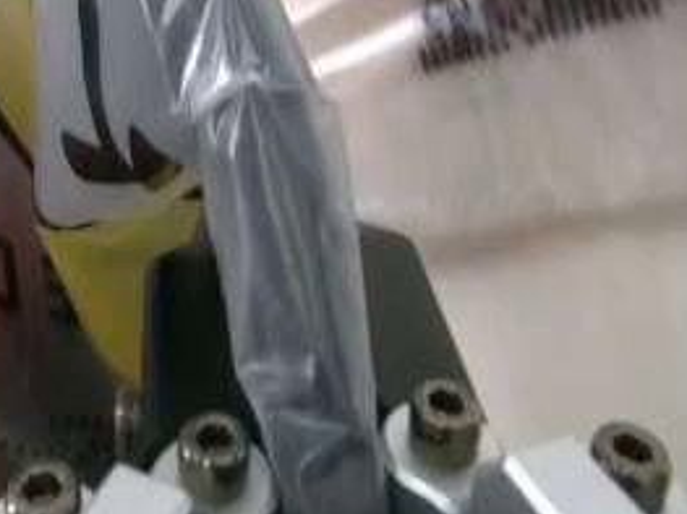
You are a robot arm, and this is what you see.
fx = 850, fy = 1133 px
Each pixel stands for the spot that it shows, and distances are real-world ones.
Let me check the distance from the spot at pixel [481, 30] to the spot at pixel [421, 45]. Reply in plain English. Straight-line distance, the spot at pixel [481, 30] to the spot at pixel [421, 45]: 27 millimetres.
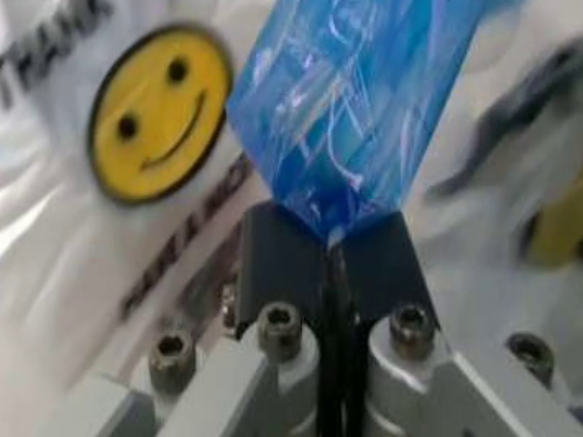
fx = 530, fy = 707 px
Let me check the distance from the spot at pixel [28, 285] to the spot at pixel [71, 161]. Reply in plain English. Straight-line distance, the spot at pixel [28, 285] to the spot at pixel [71, 161]: 71 millimetres.
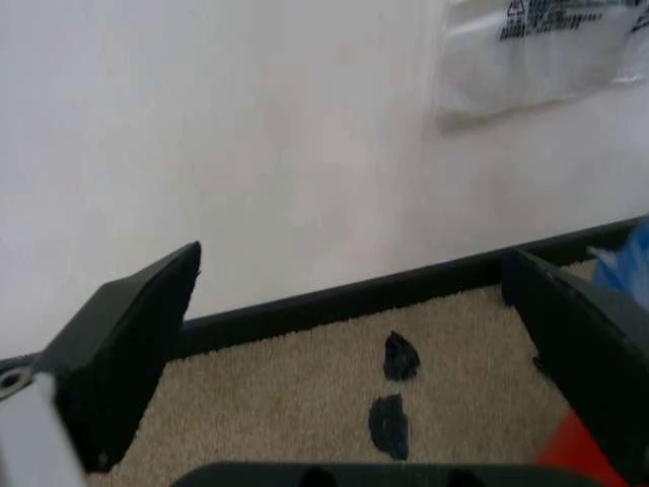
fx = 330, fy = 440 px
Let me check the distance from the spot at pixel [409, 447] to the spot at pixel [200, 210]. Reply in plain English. Straight-line distance, the spot at pixel [409, 447] to the spot at pixel [200, 210]: 315 millimetres.
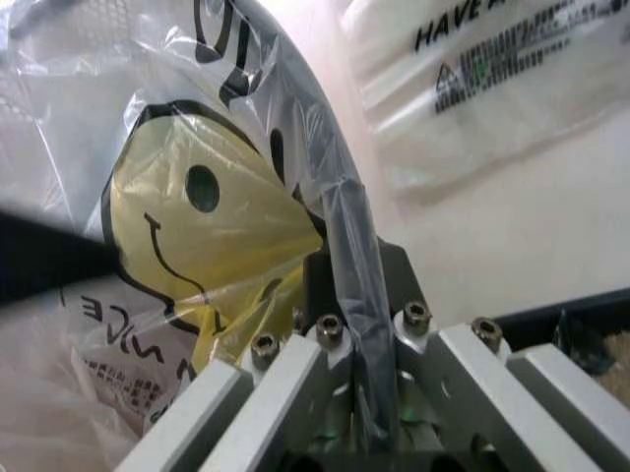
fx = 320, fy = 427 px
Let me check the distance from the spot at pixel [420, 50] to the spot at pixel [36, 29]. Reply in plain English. Straight-line distance, the spot at pixel [420, 50] to the spot at pixel [36, 29]: 281 millimetres.
